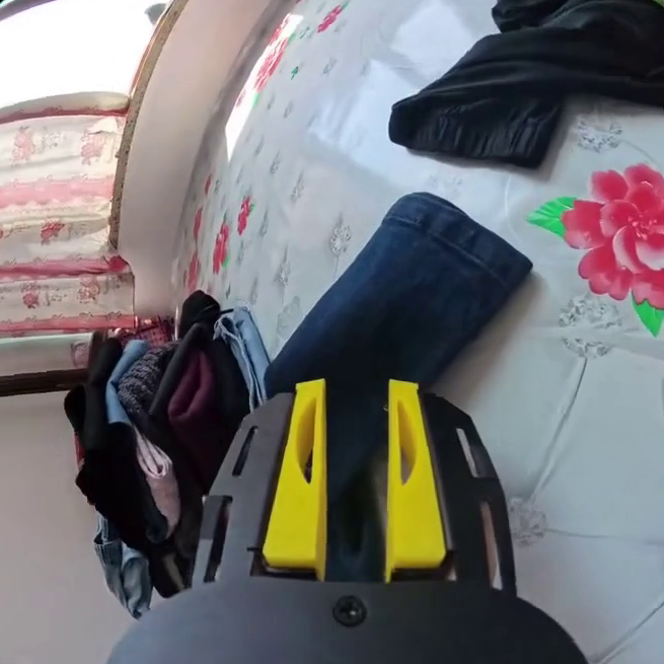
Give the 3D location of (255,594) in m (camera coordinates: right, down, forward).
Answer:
(-0.016, 0.049, 0.038)

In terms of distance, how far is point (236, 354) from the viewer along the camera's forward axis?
0.495m

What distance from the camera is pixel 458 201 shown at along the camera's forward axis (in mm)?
222

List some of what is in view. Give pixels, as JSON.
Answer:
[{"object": "jeans", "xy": [420, 290]}, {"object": "bed cover", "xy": [663, 462]}, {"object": "black garment", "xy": [501, 97]}]

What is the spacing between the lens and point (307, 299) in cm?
39.4

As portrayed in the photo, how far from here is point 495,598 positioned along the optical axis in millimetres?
33

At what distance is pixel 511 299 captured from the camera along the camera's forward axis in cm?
18.9

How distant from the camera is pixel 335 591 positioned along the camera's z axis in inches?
1.52

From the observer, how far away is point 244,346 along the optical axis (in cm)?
48.7

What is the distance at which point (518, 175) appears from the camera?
18.1 centimetres
